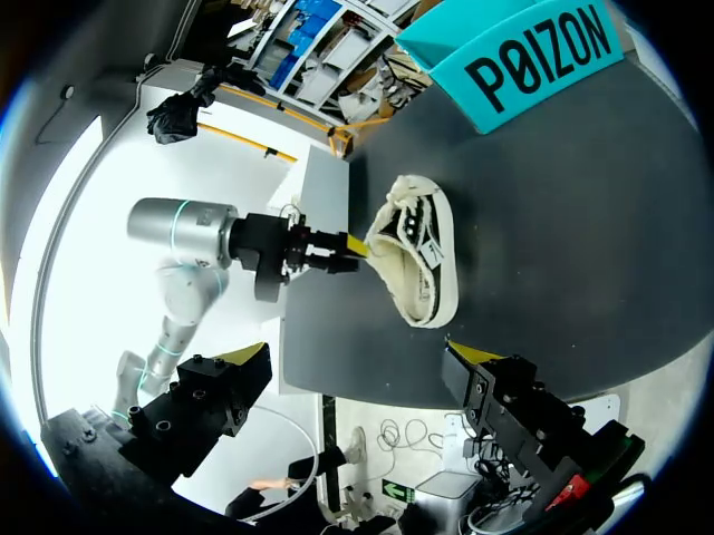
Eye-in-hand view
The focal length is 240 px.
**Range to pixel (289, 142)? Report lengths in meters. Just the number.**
2.105

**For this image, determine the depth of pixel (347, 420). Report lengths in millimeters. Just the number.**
1482

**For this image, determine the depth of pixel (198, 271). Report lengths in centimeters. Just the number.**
30.7

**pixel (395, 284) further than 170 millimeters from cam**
Yes

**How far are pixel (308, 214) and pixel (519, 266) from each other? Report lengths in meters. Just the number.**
0.441

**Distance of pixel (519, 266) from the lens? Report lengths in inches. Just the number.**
9.6

